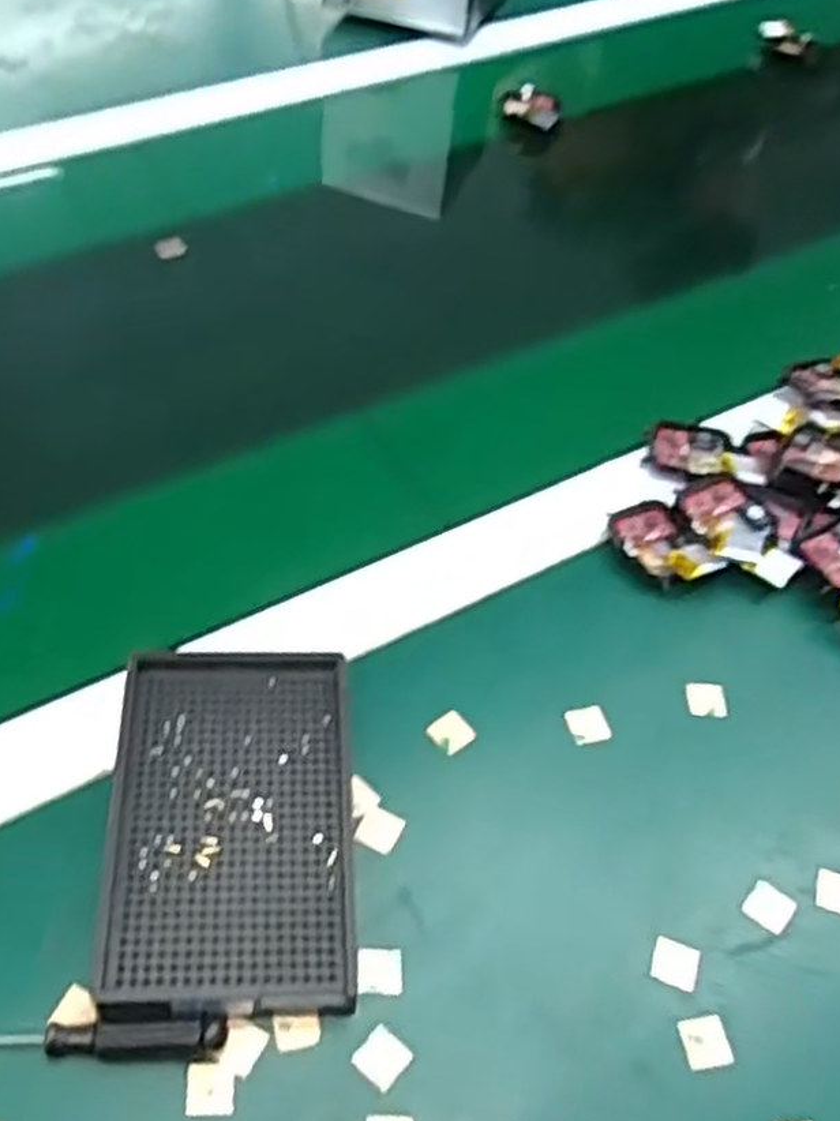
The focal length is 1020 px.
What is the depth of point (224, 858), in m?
0.38
